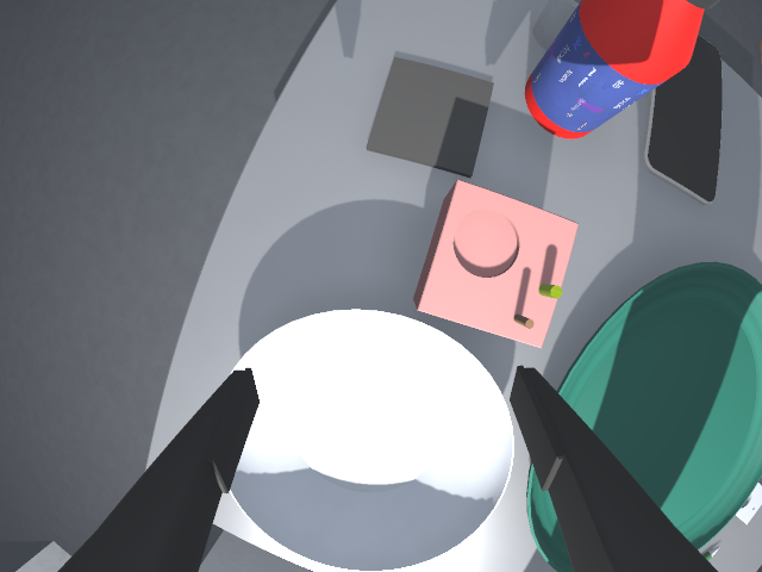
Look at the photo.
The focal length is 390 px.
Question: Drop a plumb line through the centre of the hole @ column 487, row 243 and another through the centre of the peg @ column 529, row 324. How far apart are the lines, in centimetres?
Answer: 4

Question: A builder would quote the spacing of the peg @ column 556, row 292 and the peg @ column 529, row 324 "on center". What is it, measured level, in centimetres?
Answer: 2

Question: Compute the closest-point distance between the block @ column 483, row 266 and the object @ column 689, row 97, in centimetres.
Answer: 10

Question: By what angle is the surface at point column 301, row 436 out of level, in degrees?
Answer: 0

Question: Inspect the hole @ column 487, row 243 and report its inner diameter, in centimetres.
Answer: 3

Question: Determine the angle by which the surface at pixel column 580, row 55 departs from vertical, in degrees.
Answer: 0

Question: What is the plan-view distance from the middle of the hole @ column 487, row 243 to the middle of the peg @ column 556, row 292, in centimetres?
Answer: 4

